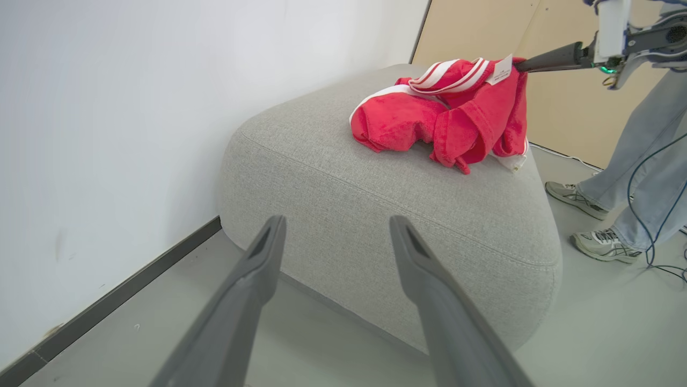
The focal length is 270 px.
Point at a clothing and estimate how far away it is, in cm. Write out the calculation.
Location: (445, 113)
Edges: (349, 123), (526, 112)
Size in pixels = sqrt((526 - 349)^2 + (123 - 112)^2) = 177 px
True size: about 23.4 cm
Depth = focal length * true size / size in pixels = 270 * 23.4 / 177 = 35.7 cm
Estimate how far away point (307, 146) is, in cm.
37.2
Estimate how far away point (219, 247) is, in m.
0.594
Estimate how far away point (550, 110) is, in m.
1.379
